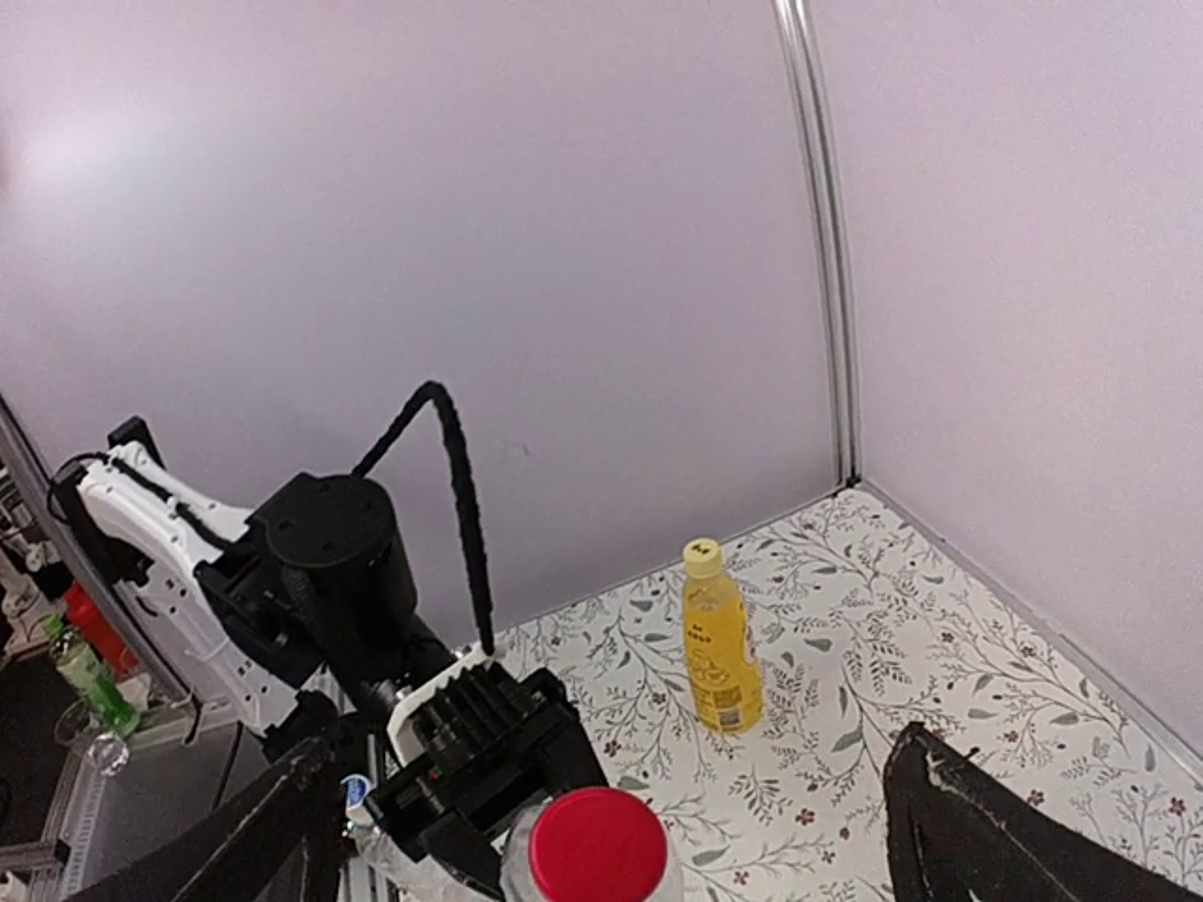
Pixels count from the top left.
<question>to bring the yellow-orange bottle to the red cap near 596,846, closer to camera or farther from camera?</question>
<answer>closer</answer>
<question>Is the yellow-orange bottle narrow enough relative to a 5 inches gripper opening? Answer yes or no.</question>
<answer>yes</answer>
